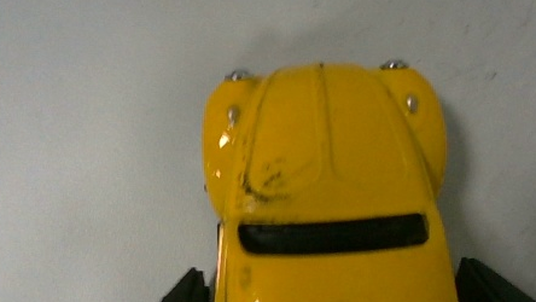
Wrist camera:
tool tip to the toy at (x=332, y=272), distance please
0.8 inches
